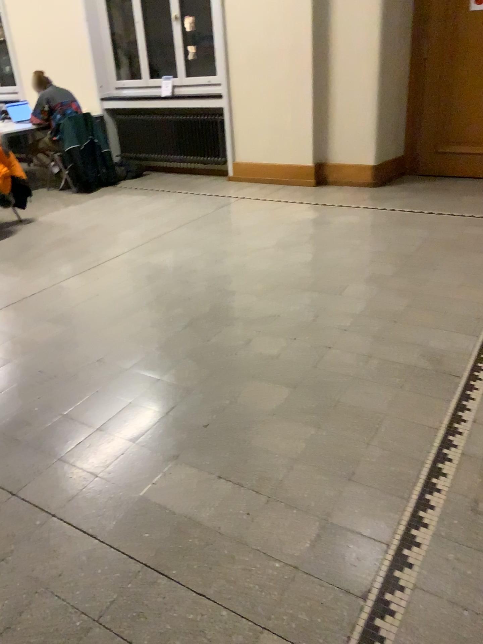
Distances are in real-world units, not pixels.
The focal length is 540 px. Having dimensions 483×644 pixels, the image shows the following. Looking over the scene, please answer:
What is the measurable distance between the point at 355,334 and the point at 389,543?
130 centimetres

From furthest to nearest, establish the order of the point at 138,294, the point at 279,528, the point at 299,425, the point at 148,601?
the point at 138,294 > the point at 299,425 > the point at 279,528 > the point at 148,601

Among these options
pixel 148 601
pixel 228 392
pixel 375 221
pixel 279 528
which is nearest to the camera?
pixel 148 601

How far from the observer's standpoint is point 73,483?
1901mm

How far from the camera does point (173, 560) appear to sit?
1.58m

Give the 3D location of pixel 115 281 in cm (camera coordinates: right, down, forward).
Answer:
(-85, -23, 363)

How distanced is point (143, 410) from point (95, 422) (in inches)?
7.9

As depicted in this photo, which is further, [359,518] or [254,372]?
[254,372]

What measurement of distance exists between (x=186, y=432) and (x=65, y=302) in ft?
5.40

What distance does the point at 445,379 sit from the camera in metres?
2.31

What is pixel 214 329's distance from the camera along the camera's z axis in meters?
2.89

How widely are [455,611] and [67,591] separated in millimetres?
1052

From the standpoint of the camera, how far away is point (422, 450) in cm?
193

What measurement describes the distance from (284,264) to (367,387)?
156 centimetres

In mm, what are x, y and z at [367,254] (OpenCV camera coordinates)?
(894, -429, 3773)

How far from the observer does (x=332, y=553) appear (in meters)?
1.57

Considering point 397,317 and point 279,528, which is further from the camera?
point 397,317

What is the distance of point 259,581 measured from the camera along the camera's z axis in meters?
1.50

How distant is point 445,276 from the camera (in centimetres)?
334

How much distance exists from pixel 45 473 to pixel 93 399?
1.48 ft

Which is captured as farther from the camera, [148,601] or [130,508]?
[130,508]

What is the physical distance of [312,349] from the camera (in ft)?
8.64

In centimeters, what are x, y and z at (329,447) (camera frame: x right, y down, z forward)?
(33, 49, 198)
